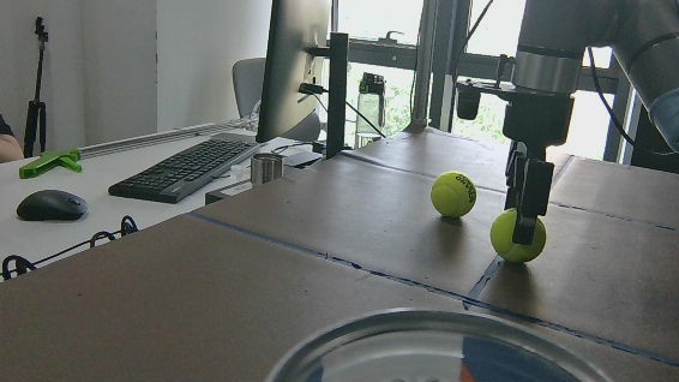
The real width of the tennis ball seen at (454, 194) is roughly 64 millimetres.
From the viewpoint of this photo, the tennis ball seen at (454, 194) is 799 millimetres away.
